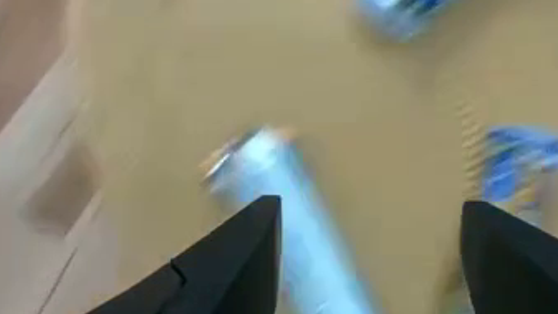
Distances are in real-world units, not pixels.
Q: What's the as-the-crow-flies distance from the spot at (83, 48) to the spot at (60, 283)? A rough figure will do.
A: 10 centimeters
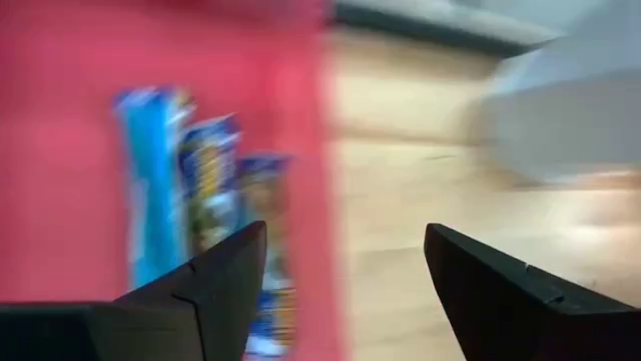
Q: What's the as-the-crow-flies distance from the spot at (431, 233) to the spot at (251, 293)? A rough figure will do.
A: 6 centimeters
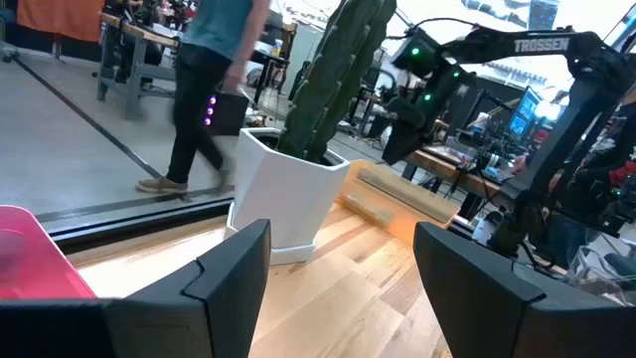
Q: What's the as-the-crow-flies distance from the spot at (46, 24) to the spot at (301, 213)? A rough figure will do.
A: 417 centimeters
